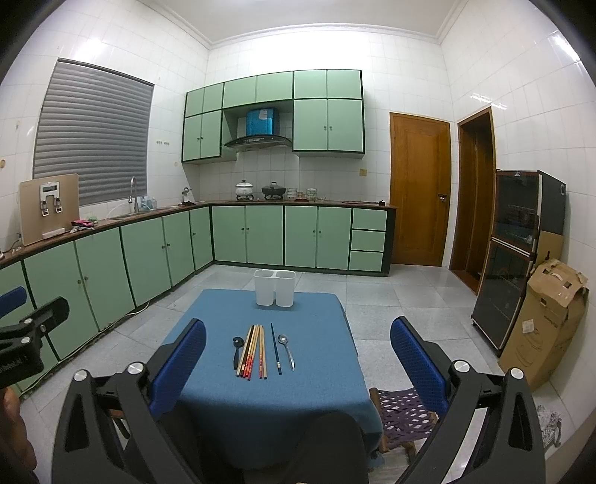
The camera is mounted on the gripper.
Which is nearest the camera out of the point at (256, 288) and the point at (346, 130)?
Between the point at (346, 130) and the point at (256, 288), the nearer to the camera turns out to be the point at (256, 288).
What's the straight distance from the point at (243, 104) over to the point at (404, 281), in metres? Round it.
The estimated distance from the point at (404, 281) to the point at (243, 104) is 2.8 metres.
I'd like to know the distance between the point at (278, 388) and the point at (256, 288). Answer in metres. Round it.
The actual distance between the point at (278, 388) and the point at (256, 288) is close to 0.4 metres.
